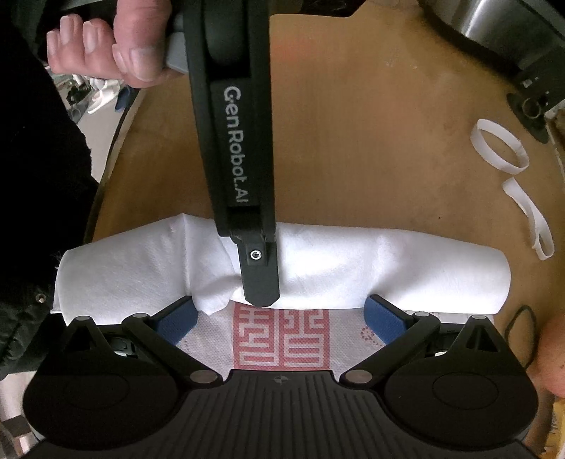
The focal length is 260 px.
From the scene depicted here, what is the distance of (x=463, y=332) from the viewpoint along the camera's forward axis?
0.066 meters

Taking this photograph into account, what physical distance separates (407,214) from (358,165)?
0.176 ft

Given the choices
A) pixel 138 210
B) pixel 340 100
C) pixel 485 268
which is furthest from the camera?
pixel 340 100

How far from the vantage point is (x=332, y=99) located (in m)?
0.211

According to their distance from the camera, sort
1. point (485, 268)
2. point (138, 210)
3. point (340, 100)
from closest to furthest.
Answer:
point (485, 268) → point (138, 210) → point (340, 100)

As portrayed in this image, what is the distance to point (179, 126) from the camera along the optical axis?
0.604 ft

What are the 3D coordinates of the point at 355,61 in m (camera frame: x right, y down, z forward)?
(0.082, -0.203, 0.229)

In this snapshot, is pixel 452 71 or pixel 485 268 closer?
pixel 485 268

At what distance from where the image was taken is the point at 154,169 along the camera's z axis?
0.574 feet

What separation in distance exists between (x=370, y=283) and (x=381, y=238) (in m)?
0.023

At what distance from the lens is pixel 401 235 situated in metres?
0.127

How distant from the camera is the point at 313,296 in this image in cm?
12.7

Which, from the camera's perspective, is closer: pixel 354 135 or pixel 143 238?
pixel 143 238

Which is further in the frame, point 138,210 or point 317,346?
point 138,210

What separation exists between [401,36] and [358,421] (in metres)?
0.428

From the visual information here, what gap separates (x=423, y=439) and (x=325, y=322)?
0.318 feet

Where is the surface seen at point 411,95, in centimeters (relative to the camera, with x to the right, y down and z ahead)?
(13.7, -15.7, 21.7)

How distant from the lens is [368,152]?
0.641ft

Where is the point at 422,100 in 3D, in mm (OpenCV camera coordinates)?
(149, -153, 215)

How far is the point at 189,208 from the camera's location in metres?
0.168

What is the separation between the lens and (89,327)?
0.068 meters

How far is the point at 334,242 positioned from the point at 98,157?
152.5 cm

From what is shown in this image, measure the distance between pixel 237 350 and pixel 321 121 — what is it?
0.187m
